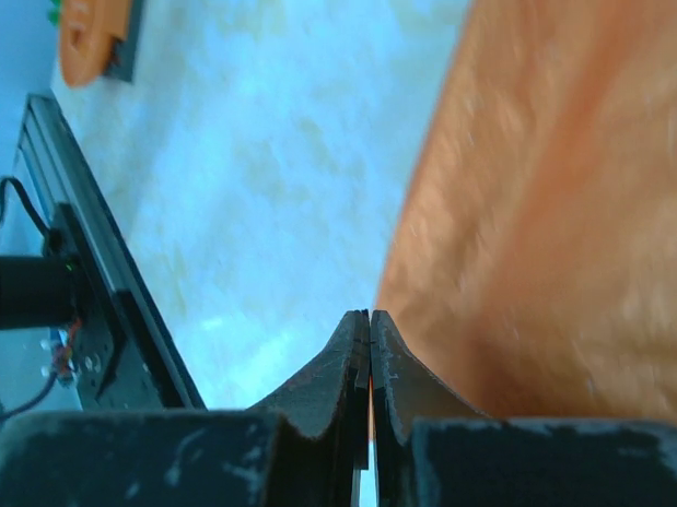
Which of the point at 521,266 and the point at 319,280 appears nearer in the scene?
the point at 521,266

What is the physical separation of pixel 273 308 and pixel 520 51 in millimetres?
163

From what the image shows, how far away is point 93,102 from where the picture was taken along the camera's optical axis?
1.489 ft

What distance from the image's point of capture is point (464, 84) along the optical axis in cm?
16.3

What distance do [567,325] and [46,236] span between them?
1.585ft

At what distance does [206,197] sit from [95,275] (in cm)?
18.1

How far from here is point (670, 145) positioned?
12.0 centimetres

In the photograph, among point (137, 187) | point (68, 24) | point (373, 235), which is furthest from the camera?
point (68, 24)

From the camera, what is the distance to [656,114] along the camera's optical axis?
0.122 meters

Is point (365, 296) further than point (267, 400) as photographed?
Yes

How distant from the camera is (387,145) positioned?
19.2 cm

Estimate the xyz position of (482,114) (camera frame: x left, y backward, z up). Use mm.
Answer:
(-50, -160, 48)

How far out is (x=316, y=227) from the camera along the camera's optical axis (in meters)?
0.223

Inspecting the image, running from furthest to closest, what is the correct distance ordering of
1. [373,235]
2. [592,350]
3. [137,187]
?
1. [137,187]
2. [373,235]
3. [592,350]

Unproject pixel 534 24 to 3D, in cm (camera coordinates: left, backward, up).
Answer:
(-6.1, -14.3, 7.2)

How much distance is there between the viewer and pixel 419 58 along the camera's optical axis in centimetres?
18.1

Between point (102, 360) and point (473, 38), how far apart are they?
36.1cm

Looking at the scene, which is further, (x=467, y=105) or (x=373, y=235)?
(x=373, y=235)

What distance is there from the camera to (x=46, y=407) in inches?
20.54

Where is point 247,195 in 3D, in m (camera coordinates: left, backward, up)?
(0.049, -0.266, 0.032)

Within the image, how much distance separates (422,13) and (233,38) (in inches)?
5.54

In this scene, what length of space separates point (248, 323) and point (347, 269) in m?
0.082

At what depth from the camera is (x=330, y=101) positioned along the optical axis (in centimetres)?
21.8
